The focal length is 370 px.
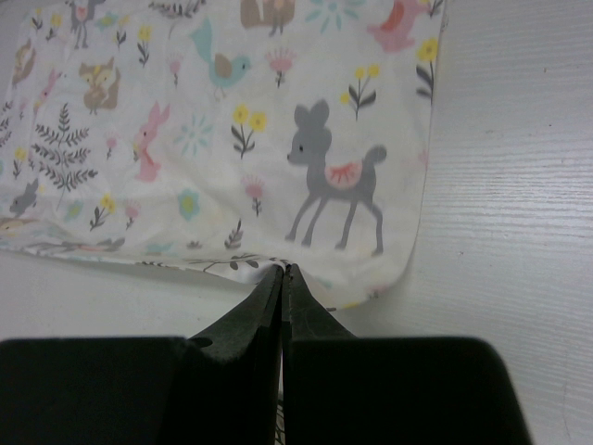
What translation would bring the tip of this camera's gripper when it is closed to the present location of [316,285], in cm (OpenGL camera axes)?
(1.7, -1.9, -8.7)

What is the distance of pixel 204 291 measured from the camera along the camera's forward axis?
0.291 metres

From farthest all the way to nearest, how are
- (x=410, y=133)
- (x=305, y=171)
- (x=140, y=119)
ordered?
1. (x=140, y=119)
2. (x=305, y=171)
3. (x=410, y=133)

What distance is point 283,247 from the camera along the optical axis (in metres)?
0.253

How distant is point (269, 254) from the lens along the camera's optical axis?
0.258 metres

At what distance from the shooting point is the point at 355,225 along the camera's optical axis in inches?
9.15

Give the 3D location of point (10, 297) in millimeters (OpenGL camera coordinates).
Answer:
(-341, -85, -429)

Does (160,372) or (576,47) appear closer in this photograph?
(160,372)

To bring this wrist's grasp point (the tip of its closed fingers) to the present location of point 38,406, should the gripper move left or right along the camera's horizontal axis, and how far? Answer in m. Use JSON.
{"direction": "left", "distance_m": 0.016}

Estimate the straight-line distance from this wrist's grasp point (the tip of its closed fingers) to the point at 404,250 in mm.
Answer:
99

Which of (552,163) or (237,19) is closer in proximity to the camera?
(552,163)

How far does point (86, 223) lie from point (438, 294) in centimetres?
32.7

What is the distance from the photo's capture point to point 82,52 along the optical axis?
0.402m

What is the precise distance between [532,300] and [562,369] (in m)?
0.035

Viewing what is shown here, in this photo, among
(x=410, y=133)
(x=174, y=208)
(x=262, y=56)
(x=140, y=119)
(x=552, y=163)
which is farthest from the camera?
(x=140, y=119)

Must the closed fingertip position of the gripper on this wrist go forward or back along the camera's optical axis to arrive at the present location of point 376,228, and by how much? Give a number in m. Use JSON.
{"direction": "forward", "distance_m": 0.078}

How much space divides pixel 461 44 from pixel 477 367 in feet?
0.785

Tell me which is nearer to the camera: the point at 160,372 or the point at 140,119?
the point at 160,372

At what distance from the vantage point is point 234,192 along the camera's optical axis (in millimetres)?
277

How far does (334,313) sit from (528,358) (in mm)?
108

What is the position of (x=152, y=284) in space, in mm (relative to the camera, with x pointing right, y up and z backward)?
(-128, -52, -319)

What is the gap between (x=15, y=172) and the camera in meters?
0.442

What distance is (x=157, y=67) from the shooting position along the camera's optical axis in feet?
1.101

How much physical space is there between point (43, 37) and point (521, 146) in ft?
1.770

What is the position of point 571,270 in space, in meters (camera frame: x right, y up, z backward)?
(0.139, -0.023, -0.184)

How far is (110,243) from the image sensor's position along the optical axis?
0.337m

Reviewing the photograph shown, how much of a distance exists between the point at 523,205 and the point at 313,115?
0.464 ft
